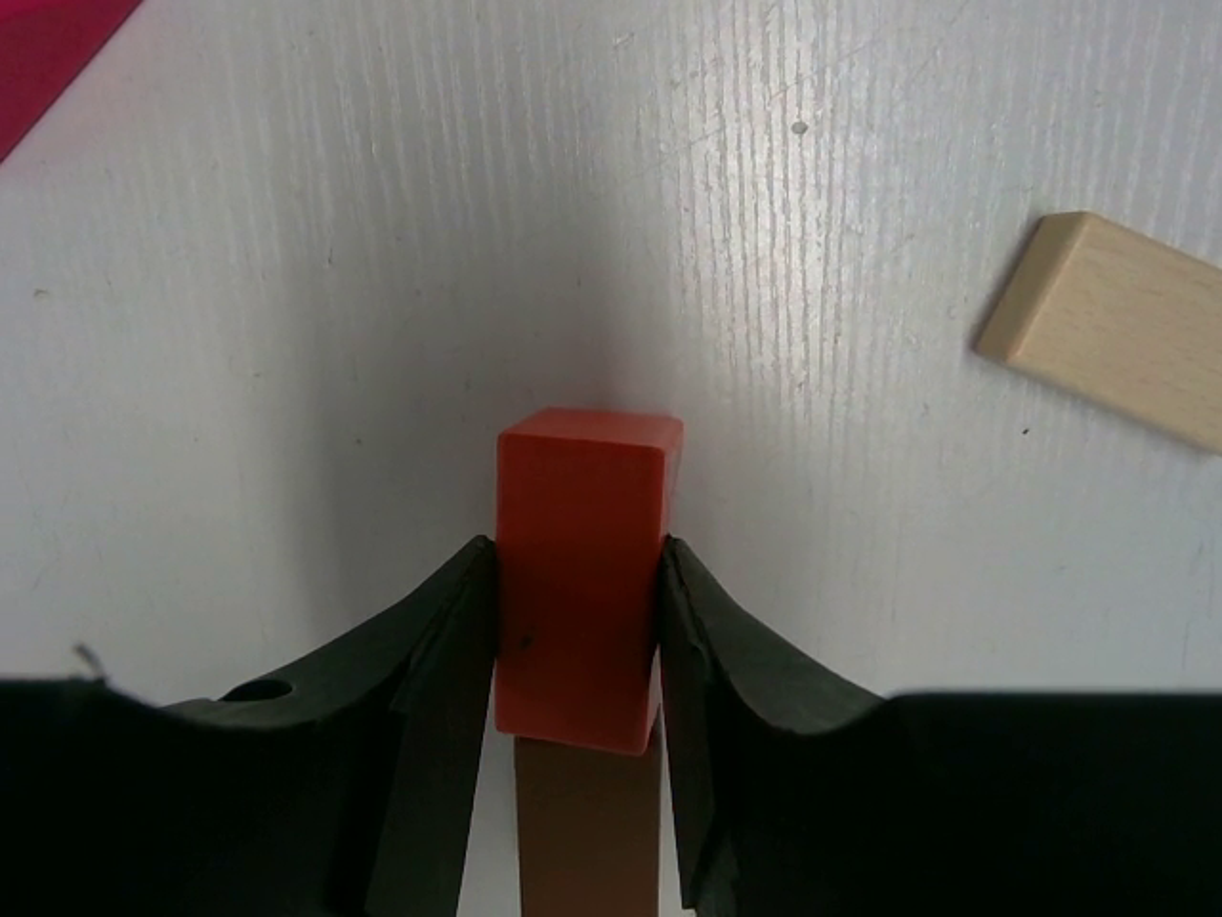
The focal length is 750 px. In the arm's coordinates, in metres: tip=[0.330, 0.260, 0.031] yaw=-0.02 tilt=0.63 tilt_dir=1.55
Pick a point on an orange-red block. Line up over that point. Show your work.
Orange-red block: at (583, 476)
Where the gripper would land: (579, 553)
Error right in the picture ≈ 0.002 m
Error up in the picture ≈ 0.020 m
Picture right, in the arm's axes = (cos(yaw), sin(yaw)) = (cos(-0.02), sin(-0.02)) = (1.000, -0.020)
Picture up, in the arm's axes = (-sin(yaw), cos(yaw)) = (0.020, 1.000)
Move = error right × picture right + error up × picture up = 0.002 × (1.000, -0.020) + 0.020 × (0.020, 1.000) = (0.002, 0.020) m
New position = tip + move = (0.330, 0.260) + (0.002, 0.020) = (0.332, 0.280) m
Distance to move = √(0.002² + 0.020²) = 0.02010 m
Lined up to begin with (within 0.02 m)? 0.02010 ≥ 0.02, so no
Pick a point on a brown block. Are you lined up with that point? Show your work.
Brown block: at (1110, 314)
Where the gripper would land: (579, 553)
Error right in the picture ≈ 0.098 m
Error up in the picture ≈ 0.048 m
Picture right, in the arm's axes = (cos(yaw), sin(yaw)) = (cos(-0.02), sin(-0.02)) = (1.000, -0.020)
Picture up, in the arm's axes = (-sin(yaw), cos(yaw)) = (0.020, 1.000)
Move = error right × picture right + error up × picture up = 0.098 × (1.000, -0.020) + 0.048 × (0.020, 1.000) = (0.099, 0.046) m
New position = tip + move = (0.330, 0.260) + (0.099, 0.046) = (0.429, 0.306) m
Distance to move = √(0.099² + 0.046²) = 0.109 m
Lined up (within 0.02 m)? 0.109 ≥ 0.02, so no
